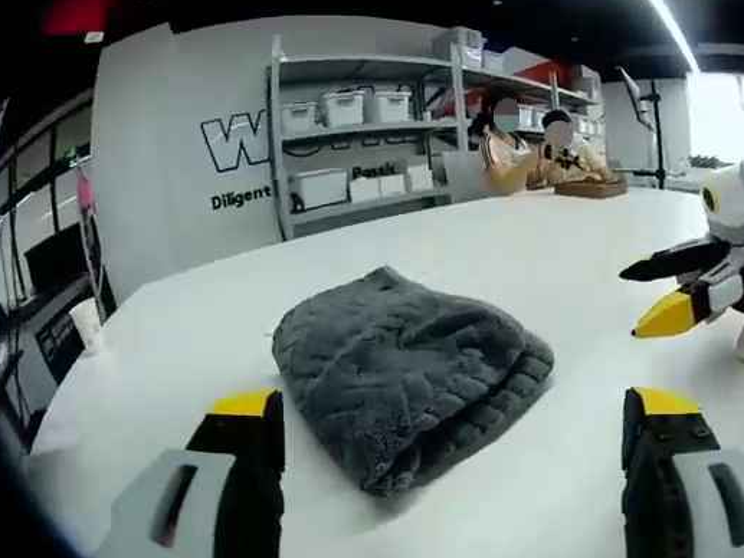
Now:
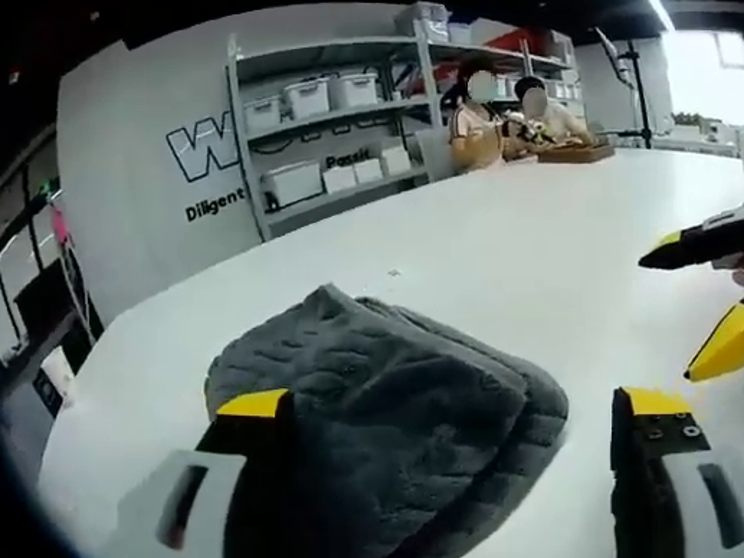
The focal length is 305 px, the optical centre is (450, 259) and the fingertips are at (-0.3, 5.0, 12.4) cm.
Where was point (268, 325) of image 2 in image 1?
[337, 290]
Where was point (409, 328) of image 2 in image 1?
[448, 296]
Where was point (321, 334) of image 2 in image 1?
[380, 298]
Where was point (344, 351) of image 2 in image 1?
[402, 306]
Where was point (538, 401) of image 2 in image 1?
[533, 351]
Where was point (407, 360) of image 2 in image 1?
[448, 311]
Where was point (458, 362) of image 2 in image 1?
[484, 310]
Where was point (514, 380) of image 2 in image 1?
[520, 328]
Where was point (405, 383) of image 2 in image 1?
[445, 324]
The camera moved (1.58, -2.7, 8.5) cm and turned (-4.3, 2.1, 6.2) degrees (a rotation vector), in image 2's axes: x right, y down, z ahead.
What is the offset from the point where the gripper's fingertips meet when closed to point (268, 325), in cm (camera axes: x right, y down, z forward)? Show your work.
Match in image 1: (337, 290)
Lens distortion: too large to triangulate
Depth by eye ≈ 18.5 cm
Right of the camera ≈ -13.0 cm
Down from the camera ≈ 4.7 cm
From the fingertips = (right, down, depth) - fingertips = (-13.0, 4.7, 18.5) - (-0.3, 5.0, 12.4) = (-12.7, -0.3, 6.1) cm
Would closing now pinch that exact spot? no
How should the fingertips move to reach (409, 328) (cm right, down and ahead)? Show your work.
Match in image 1: (448, 296)
Lens distortion: small
With the camera's turn undone = (448, 296) rotated by (4.3, -2.1, -6.2) degrees = (440, 274)
Parallax in y = 274 - 328 = -54 px
Pixels from centre = 274 - 259 = 15 px
Depth = (focal length × move down - pixels from centre × move ahead) / parallax = (305 × (-2.7) - 15 × 8.5) / (-54) = (-823.5 - 127.5) / (-54) = -951 / (-54) = 17.6 cm
Right of the camera = (x - centre x) × depth / focal length = (409 - 450) × 17.6 / 305 = -2.4 cm
Down from the camera = (y - centre y) × depth / focal length = (328 - 259) × 17.6 / 305 = 4.0 cm
From the fingertips = (right, down, depth) - fingertips = (-2.4, 4.0, 17.6) - (-0.3, 5.0, 12.4) = (-2.1, -1.0, 5.2) cm
Would closing now pinch that exact spot? no
